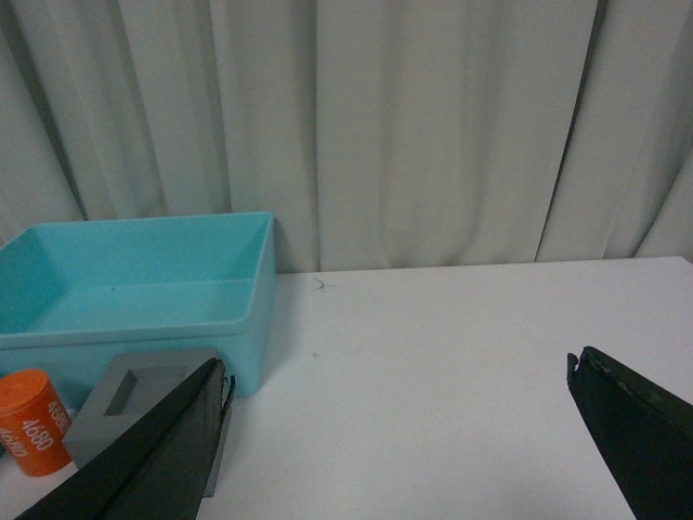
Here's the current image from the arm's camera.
pixel (498, 351) camera depth: 48 centimeters
camera distance difference pixel (127, 140) vs pixel (381, 444): 14 centimeters
straight-line distance pixel (381, 444) to pixel (605, 36): 49 centimeters
pixel (605, 36) farther than pixel (114, 418) by: 15 centimeters
pixel (409, 208) distance from lens: 59 centimeters
pixel (604, 324) depth (from camera): 52 centimeters
